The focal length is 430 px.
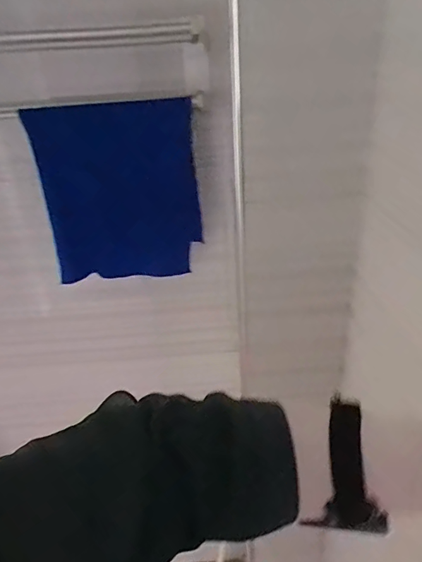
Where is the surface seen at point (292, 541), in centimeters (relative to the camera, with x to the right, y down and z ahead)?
(20.0, 64.1, 105.0)

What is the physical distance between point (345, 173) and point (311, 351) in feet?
1.000

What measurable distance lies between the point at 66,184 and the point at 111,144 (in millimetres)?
107

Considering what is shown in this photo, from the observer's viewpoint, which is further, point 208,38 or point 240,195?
point 208,38

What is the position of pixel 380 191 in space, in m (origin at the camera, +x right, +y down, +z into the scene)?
(0.242, -0.128, 0.608)

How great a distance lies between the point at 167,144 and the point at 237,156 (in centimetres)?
20.2

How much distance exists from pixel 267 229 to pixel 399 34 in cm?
28.6

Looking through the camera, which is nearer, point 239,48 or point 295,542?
point 239,48

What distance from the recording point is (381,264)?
666 mm

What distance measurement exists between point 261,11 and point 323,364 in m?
0.540

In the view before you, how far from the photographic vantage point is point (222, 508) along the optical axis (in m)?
0.300

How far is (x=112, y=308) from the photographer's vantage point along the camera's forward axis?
37.60 inches

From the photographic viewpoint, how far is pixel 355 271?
0.668 meters

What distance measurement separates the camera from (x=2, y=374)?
3.423 ft

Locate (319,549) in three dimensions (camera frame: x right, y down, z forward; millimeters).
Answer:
(266, 661, 1048)

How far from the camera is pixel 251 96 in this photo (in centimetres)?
54.4

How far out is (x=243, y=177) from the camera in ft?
1.946

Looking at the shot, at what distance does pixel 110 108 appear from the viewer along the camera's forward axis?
0.682m

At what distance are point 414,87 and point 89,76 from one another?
0.633 metres

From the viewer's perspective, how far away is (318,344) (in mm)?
729

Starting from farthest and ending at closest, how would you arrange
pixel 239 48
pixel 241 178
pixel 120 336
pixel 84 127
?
pixel 120 336
pixel 84 127
pixel 241 178
pixel 239 48

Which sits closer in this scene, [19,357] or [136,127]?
[136,127]

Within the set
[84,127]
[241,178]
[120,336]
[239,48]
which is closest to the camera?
[239,48]
